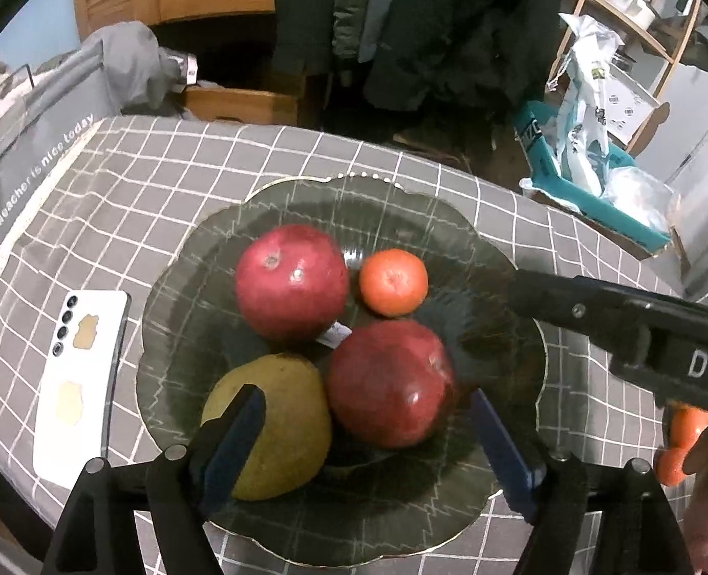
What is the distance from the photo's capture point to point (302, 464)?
12.9 centimetres

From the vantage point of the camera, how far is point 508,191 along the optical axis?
284mm

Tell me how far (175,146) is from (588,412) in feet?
1.50

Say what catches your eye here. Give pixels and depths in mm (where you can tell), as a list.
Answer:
- white phone (80, 373)
- dark red apple (389, 382): 134 mm
- red round fruit (292, 281): 170 mm
- yellow pear (287, 444): 127 mm
- dark green glass plate (472, 246)

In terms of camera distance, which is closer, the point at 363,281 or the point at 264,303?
the point at 264,303

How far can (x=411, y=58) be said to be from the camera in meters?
0.36

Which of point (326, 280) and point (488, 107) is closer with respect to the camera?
point (326, 280)

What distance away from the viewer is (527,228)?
265mm

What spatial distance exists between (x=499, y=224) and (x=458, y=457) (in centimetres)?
20.4

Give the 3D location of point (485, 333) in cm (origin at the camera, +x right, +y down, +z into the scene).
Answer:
(8.9, 3.1, 19.8)

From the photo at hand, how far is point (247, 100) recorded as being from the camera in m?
0.62

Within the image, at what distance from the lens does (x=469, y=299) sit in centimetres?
21.2

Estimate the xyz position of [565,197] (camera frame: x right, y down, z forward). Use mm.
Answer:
(325, -146, 393)

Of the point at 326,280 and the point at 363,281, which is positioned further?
the point at 363,281

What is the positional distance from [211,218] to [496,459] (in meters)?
0.21

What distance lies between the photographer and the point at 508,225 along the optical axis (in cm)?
26.6

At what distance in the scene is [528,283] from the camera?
0.11 metres

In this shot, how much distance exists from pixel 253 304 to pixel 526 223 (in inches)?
9.98
